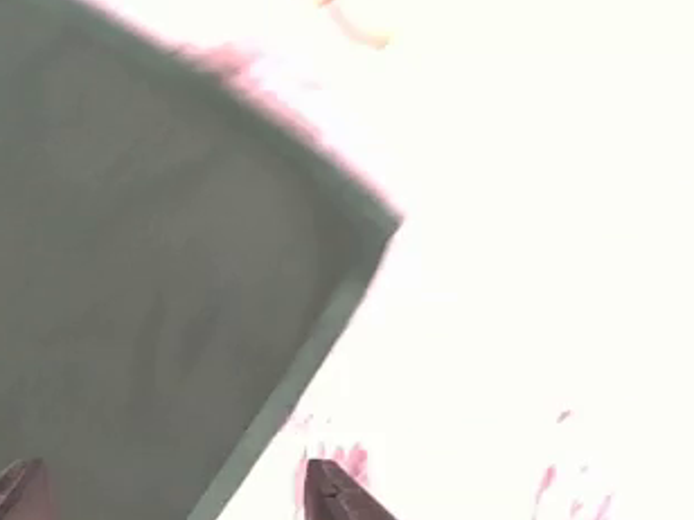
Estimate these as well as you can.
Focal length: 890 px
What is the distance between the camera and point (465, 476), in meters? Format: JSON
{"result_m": 0.260}
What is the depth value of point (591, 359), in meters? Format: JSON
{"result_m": 0.250}
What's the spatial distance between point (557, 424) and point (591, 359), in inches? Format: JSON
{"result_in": 0.8}
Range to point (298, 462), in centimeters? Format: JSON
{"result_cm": 26.0}
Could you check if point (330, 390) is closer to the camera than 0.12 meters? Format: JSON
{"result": false}
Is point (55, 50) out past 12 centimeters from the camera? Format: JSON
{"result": true}
